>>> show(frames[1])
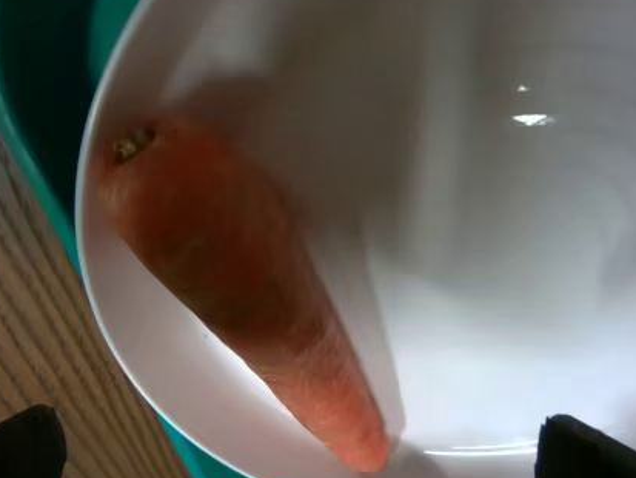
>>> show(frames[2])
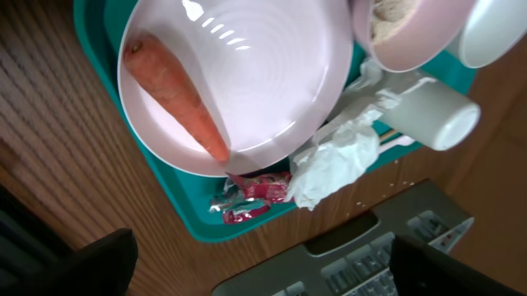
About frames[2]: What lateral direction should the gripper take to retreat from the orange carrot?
right

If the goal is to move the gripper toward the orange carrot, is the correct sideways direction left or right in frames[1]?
left

